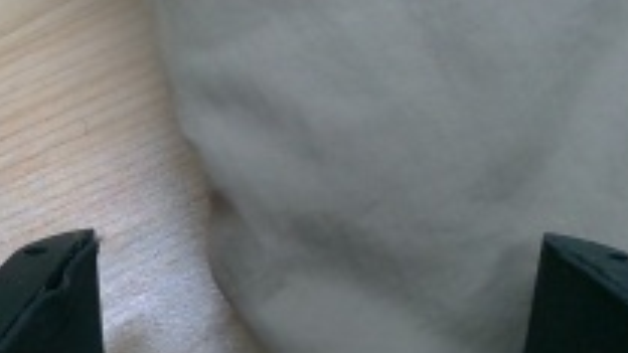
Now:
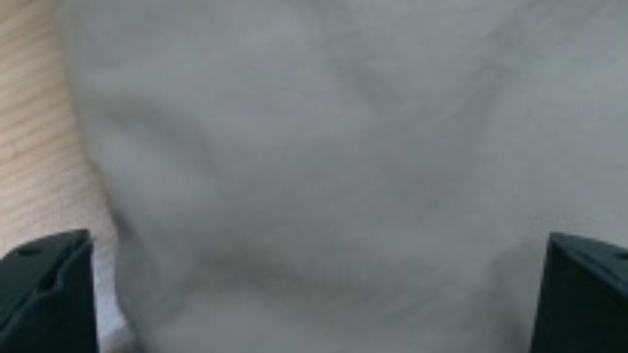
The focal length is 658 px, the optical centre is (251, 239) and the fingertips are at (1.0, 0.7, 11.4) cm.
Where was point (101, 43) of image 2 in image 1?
[197, 21]
